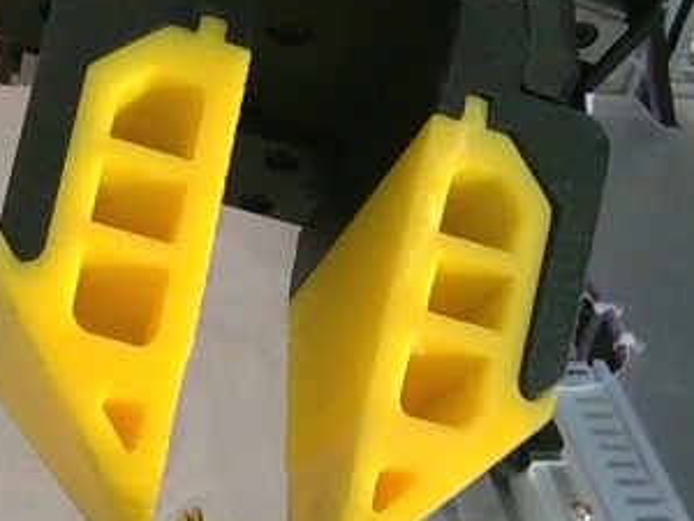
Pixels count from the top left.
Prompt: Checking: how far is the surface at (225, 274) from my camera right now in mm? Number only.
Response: 542

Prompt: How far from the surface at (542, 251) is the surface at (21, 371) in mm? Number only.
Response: 68

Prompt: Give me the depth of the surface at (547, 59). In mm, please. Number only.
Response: 130

